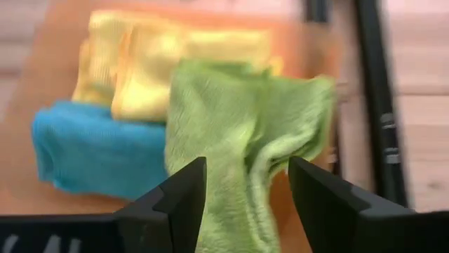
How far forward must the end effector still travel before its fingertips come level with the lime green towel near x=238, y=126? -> 1.8 inches.
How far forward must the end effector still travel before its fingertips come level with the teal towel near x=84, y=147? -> 2.8 inches.
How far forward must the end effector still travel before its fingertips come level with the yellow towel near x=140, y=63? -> 3.9 inches.
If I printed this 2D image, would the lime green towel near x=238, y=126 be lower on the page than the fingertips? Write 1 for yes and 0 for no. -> 0.
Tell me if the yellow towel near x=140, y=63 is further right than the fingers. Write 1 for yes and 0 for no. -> 0
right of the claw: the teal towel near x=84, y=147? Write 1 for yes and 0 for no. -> 0
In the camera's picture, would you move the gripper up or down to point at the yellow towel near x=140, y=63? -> Up.
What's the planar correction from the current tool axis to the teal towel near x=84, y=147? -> Left: 5.1 inches, down: 1.0 inches.
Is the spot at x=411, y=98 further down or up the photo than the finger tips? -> Up.
